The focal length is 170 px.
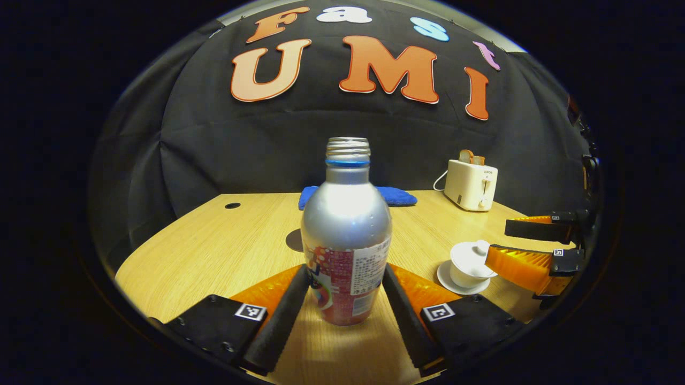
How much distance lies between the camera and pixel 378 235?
0.308 feet

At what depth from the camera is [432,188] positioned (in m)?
0.648

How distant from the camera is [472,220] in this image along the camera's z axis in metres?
0.378

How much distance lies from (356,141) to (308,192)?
45.0 centimetres

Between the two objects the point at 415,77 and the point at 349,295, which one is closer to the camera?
the point at 349,295

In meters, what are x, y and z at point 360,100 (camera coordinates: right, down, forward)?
(0.056, -0.349, 0.463)

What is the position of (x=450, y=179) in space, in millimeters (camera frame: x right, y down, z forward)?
(409, -73, 554)

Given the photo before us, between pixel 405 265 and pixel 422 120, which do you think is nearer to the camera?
pixel 405 265

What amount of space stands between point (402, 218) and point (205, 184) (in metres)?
0.711

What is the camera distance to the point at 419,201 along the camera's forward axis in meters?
0.531

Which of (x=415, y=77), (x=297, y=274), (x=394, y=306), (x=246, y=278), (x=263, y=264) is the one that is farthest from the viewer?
(x=415, y=77)

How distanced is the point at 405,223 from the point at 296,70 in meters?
0.616

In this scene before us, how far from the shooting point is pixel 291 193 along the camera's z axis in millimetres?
592

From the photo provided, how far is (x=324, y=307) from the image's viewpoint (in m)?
0.119

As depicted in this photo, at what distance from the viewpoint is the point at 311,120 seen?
1.584 feet

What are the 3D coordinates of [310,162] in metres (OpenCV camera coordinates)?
(-0.108, -0.130, 0.549)

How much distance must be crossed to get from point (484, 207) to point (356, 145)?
0.587 metres

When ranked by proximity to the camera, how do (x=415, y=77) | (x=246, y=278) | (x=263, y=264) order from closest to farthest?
(x=246, y=278)
(x=263, y=264)
(x=415, y=77)

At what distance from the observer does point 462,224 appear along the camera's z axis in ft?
1.180

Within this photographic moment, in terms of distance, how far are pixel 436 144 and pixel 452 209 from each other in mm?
292

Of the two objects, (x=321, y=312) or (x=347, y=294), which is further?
(x=321, y=312)

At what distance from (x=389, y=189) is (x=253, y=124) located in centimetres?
52.8

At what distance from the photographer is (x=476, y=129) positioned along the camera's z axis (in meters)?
0.505
